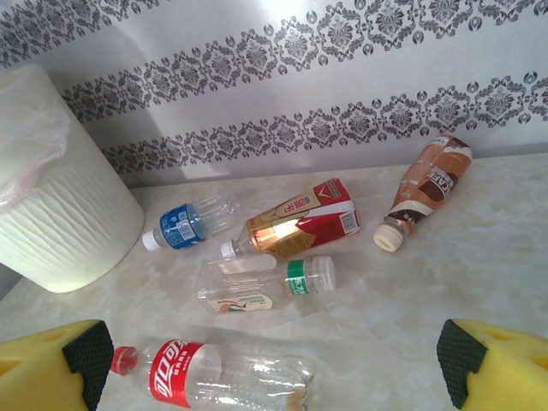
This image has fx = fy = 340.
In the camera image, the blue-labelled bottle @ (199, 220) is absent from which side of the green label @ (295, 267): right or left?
right

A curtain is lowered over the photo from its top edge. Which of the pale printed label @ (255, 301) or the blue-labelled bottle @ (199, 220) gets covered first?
the blue-labelled bottle

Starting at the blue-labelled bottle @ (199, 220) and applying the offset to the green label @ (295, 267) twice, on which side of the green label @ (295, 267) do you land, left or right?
right

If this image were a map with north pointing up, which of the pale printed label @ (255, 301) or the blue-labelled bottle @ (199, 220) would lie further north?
the blue-labelled bottle

